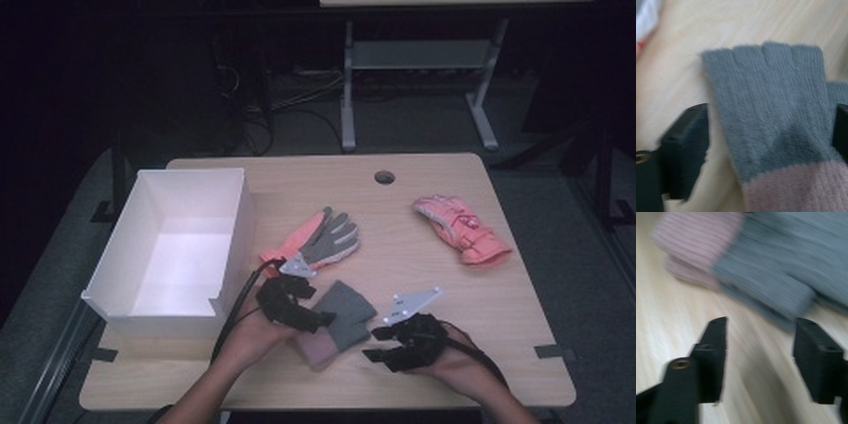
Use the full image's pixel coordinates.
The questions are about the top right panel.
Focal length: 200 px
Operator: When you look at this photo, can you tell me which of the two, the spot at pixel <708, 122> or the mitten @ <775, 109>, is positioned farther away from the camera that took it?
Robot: the mitten @ <775, 109>
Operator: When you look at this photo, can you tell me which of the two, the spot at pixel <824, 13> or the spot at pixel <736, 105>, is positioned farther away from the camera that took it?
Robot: the spot at pixel <824, 13>
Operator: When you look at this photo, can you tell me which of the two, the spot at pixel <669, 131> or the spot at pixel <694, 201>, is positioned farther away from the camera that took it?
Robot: the spot at pixel <694, 201>
